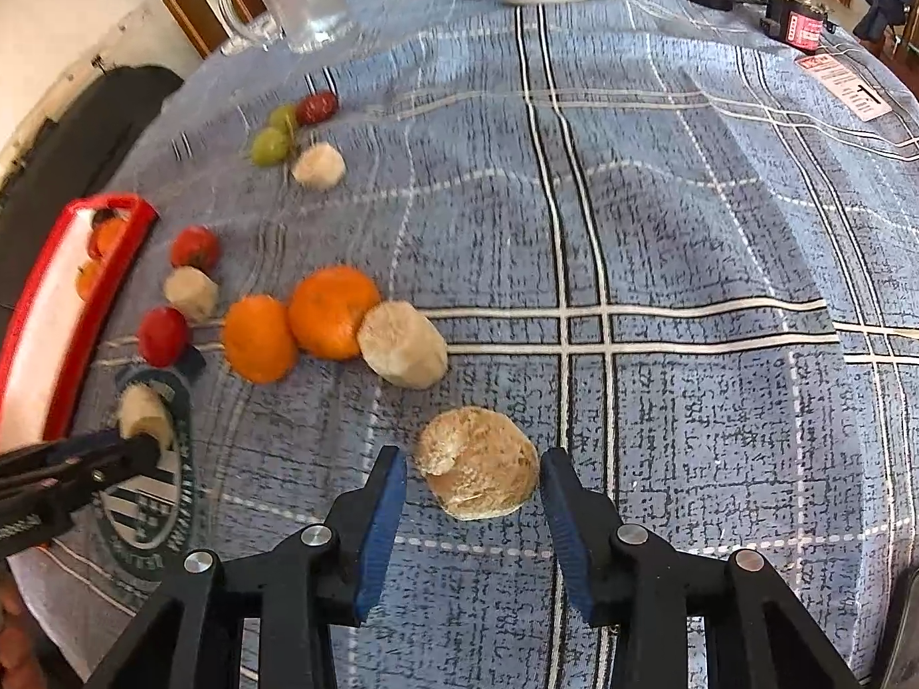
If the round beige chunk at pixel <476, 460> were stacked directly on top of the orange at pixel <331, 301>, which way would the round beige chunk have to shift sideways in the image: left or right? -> left
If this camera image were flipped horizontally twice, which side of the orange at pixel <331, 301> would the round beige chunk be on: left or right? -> right
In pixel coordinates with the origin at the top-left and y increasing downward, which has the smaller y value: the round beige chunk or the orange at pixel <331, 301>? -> the orange
